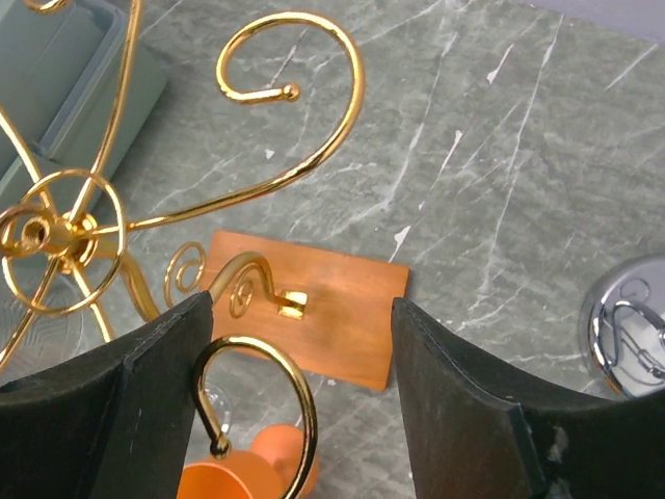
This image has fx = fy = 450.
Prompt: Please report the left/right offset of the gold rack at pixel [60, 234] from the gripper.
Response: 90 millimeters to the left

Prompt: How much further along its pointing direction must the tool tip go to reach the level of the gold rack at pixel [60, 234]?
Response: 29 millimeters

